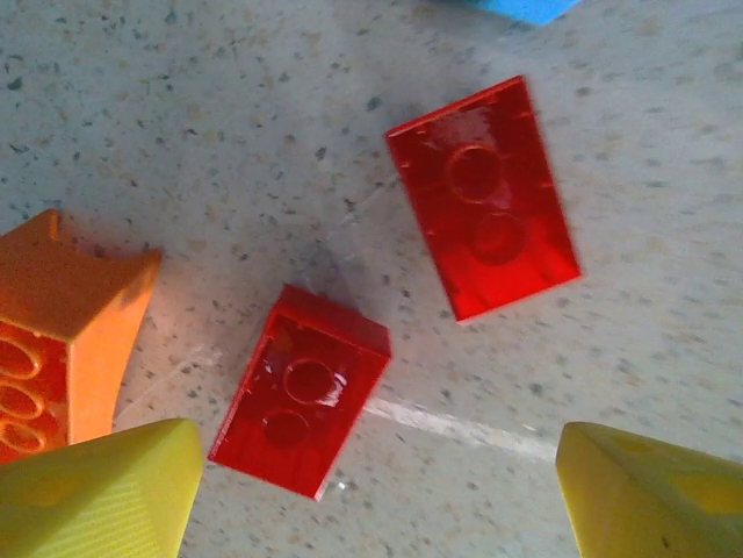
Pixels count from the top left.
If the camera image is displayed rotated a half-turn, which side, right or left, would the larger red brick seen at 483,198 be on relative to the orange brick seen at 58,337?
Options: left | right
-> left
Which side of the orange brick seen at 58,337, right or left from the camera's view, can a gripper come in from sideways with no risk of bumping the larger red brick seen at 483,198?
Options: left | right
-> left
